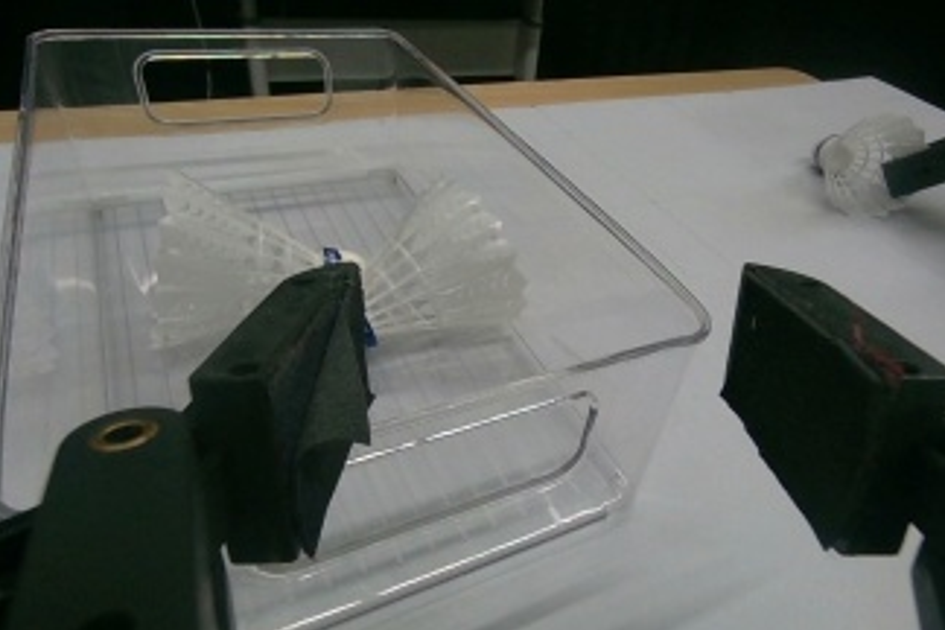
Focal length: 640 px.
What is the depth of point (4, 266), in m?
0.146
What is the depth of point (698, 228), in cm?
36.6
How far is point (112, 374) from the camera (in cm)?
22.7
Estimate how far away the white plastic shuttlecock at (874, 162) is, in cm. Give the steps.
Physical size ≈ 6.0 cm
Endpoints: (861, 121), (890, 209)
Size in the image = √((890 - 861)² + (209 - 121)²) = 93 px
Distance = focal length × physical size / size in the image = 640 × 6.0 / 93 = 41.3 cm
